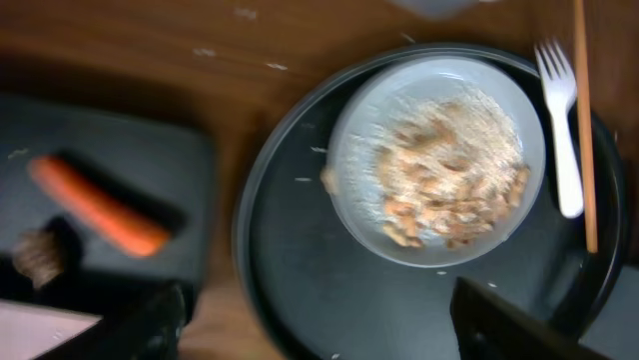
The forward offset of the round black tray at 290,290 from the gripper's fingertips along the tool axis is 18 centimeters.
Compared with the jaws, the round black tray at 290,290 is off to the left.
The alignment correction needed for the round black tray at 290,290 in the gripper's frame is 3 centimeters to the left and 17 centimeters down.
